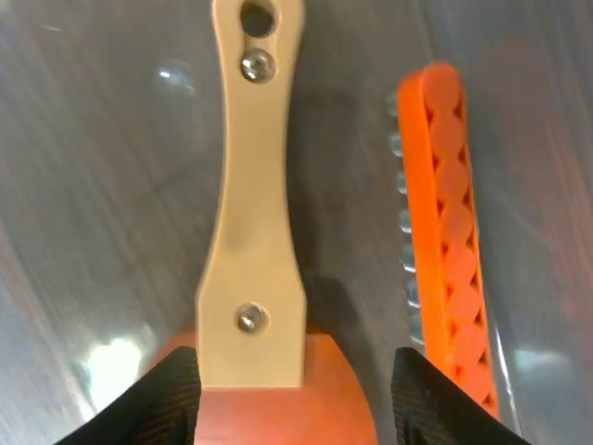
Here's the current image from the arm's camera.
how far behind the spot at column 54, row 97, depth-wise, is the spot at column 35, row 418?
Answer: My estimate is 21 mm.
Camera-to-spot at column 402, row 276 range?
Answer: 147 mm.
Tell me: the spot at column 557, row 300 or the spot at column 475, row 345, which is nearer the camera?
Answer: The spot at column 475, row 345 is in front.
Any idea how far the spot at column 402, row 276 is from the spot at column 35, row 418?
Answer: About 152 mm, straight-line.
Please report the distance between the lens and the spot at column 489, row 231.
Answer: About 144 mm.
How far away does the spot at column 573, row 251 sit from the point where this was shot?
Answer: Looks like 146 mm.
